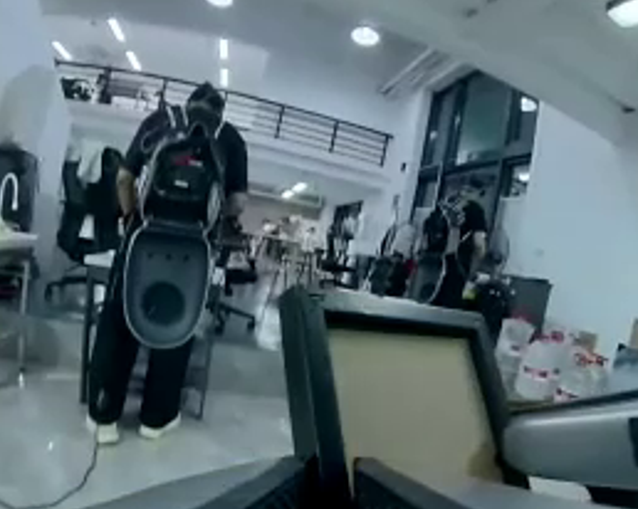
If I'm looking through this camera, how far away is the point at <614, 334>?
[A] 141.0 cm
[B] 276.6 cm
B
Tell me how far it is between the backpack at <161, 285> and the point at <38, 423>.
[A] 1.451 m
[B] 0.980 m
B
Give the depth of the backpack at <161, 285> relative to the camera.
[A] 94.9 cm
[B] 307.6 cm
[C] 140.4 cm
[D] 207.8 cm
C
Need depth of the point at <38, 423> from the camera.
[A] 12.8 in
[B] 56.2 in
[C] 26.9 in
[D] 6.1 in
B
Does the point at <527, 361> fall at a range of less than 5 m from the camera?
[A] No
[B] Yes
B
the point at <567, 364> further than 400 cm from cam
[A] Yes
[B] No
B
